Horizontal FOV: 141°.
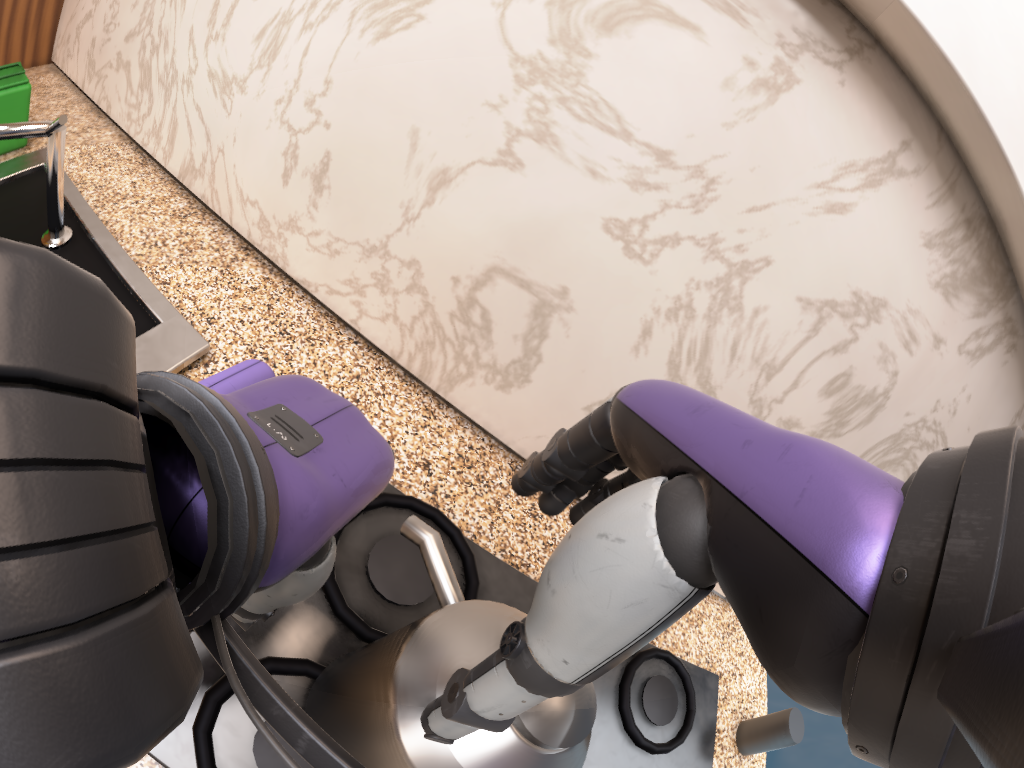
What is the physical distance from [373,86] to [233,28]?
400 mm

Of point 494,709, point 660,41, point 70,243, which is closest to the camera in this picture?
point 494,709

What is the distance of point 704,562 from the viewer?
10.6 centimetres

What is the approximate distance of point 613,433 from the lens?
0.192 meters

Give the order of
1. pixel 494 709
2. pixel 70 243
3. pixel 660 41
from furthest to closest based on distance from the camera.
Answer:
pixel 70 243 → pixel 660 41 → pixel 494 709

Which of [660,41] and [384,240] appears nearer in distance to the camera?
[660,41]

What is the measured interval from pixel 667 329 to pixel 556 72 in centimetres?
38.6

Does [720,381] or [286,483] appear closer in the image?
[286,483]

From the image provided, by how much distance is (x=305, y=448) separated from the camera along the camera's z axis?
0.189 m

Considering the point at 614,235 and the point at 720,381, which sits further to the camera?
the point at 720,381

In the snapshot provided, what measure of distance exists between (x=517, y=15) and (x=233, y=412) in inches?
22.45

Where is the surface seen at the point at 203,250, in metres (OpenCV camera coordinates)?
(-0.606, -0.262, 0.634)

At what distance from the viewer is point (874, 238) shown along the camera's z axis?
1.298 ft

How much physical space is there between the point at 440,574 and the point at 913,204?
0.737 meters

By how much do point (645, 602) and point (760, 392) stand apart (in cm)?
57.2

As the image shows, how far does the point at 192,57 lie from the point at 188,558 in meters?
1.015

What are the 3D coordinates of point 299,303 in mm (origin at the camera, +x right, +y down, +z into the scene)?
(-402, -152, 710)

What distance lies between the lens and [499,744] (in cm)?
18.7

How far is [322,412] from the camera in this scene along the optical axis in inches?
9.25

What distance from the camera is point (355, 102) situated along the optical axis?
508 millimetres

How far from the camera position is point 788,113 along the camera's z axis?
36.3 cm

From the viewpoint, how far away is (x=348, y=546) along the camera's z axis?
0.481 m

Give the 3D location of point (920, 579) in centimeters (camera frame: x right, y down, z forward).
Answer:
(7.6, 3.6, 4.4)
